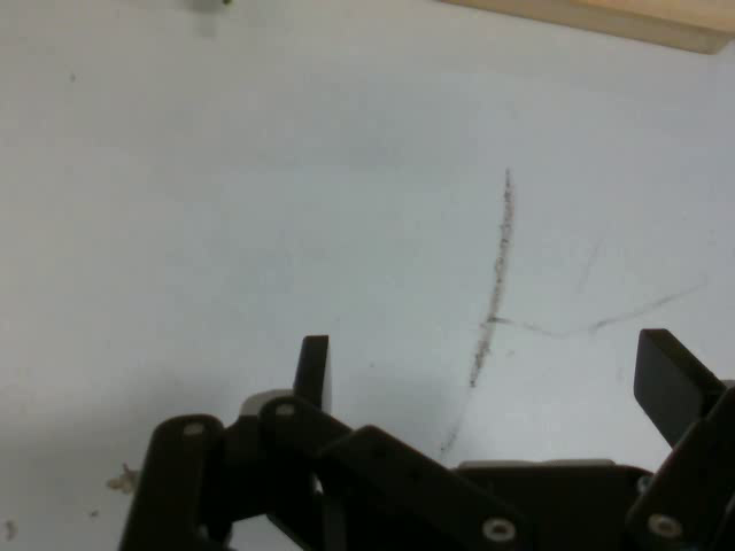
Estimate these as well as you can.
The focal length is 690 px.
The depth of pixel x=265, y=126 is 30.0 centimeters.
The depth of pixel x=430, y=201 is 30.2 centimeters.
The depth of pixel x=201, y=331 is 27.5 centimeters.
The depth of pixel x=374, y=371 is 28.1 centimeters.
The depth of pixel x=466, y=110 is 31.5 centimeters.
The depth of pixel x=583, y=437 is 28.5 centimeters.
